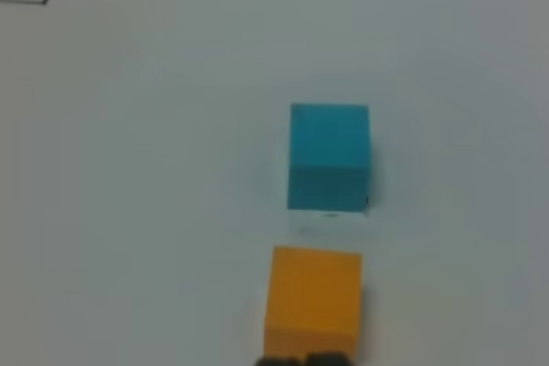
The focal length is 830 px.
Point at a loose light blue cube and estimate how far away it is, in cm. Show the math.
Position in the image: (328, 155)
Edges: (328, 212), (332, 105)
Apparent size = √((332 − 328)² + (212 − 105)²) = 107 px
Actual size ≈ 5.5 cm
Distance = focal length × actual size ÷ apparent size = 830 × 5.5 ÷ 107 = 42.7 cm
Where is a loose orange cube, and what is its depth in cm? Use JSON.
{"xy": [313, 300], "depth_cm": 36.1}
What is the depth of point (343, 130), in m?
0.418
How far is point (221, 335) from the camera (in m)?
0.388
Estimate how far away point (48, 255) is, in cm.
40.9
